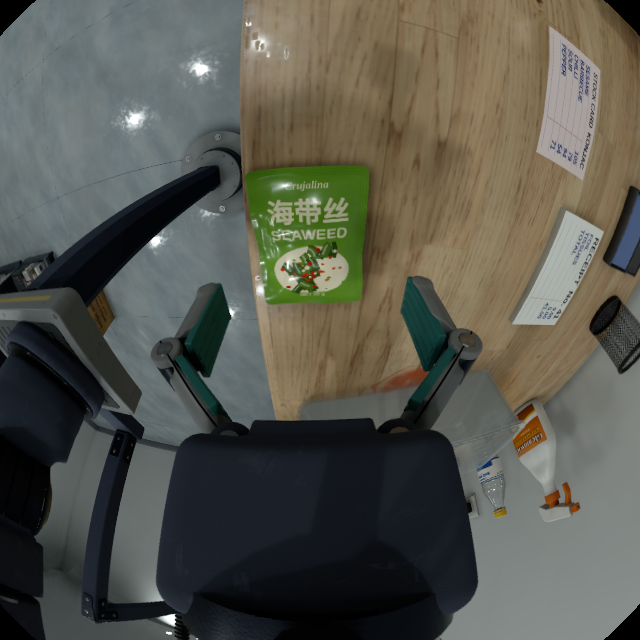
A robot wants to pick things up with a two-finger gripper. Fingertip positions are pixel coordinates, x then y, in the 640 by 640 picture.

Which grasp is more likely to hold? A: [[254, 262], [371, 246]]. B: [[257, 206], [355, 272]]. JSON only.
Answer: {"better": "A", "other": "too_narrow"}

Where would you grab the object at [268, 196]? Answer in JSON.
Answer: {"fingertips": [[249, 244], [371, 239]]}

